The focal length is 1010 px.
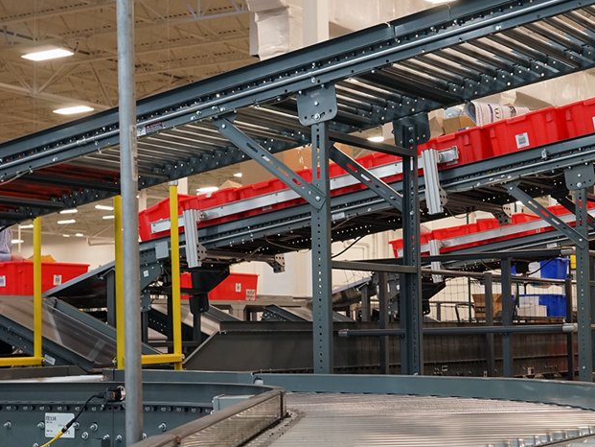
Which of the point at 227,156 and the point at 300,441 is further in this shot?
the point at 227,156

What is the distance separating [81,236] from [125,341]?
44109 millimetres

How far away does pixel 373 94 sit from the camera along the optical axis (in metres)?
7.83

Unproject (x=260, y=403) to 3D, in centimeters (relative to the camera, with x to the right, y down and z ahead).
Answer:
(-14, 67, 378)

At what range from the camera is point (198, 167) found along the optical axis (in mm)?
10006

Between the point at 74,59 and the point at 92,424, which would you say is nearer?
the point at 92,424

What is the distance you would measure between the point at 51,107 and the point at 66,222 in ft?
53.6

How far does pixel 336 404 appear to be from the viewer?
16.5 ft

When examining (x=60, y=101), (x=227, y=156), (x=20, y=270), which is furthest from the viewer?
(x=60, y=101)

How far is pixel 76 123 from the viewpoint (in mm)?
8589

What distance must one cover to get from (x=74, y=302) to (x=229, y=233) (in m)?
2.89

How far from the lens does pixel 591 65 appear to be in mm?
7181

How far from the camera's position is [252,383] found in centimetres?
581

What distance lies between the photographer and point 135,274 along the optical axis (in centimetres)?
366

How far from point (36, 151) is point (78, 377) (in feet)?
7.91

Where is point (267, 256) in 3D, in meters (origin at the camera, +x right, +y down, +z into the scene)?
(-0.35, 0.40, 12.26)

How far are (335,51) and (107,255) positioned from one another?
139ft

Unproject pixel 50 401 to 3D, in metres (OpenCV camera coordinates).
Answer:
(-1.52, 1.10, 6.42)

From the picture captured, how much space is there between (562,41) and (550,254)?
102 inches

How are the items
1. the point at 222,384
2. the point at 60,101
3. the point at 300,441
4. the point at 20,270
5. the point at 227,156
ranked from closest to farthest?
the point at 300,441 < the point at 222,384 < the point at 227,156 < the point at 20,270 < the point at 60,101

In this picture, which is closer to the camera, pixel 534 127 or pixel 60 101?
pixel 534 127

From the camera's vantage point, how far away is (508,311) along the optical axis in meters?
9.09

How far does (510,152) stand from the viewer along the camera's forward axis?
9.09 metres
